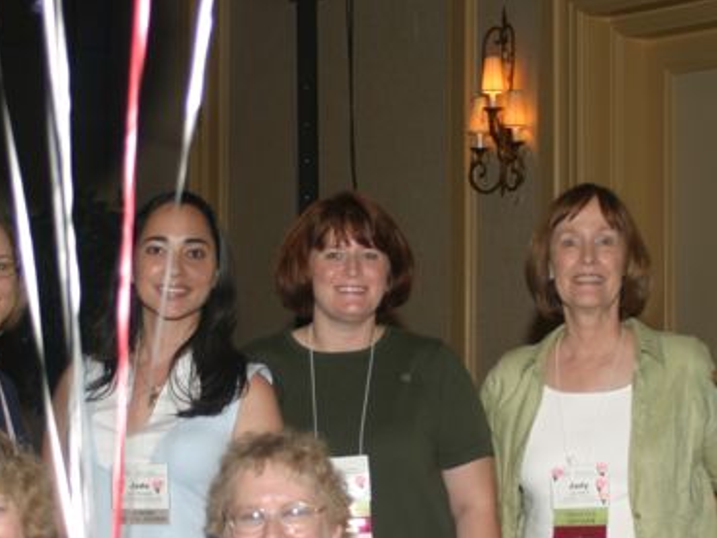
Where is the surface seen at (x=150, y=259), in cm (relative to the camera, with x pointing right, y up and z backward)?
(-39, 2, -307)

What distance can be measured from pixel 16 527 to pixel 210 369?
74cm

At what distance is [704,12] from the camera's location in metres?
5.91

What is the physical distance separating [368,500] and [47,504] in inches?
32.7

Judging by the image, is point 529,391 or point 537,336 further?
point 537,336

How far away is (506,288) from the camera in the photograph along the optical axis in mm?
6609

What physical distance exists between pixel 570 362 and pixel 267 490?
3.60 ft

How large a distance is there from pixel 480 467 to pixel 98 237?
346cm

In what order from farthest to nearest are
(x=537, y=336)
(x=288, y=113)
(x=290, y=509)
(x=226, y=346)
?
(x=288, y=113)
(x=537, y=336)
(x=226, y=346)
(x=290, y=509)

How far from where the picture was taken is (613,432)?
3.07 metres

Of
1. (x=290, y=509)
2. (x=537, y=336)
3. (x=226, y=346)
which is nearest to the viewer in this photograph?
(x=290, y=509)

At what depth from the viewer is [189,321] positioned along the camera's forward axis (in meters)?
3.08

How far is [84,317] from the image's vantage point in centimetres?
436

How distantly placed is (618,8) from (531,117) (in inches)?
23.8

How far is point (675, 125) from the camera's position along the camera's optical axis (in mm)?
6249

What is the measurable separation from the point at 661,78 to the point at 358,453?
3599 mm

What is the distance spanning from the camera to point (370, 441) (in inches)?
120

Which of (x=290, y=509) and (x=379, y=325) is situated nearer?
(x=290, y=509)

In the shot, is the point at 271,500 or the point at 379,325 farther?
the point at 379,325

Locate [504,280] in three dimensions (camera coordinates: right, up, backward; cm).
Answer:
(60, -5, -662)

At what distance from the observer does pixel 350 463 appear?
3035mm

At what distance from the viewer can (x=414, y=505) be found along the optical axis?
3055 mm

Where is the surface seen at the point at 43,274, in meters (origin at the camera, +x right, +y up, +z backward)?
(-1.12, -0.02, -5.74)
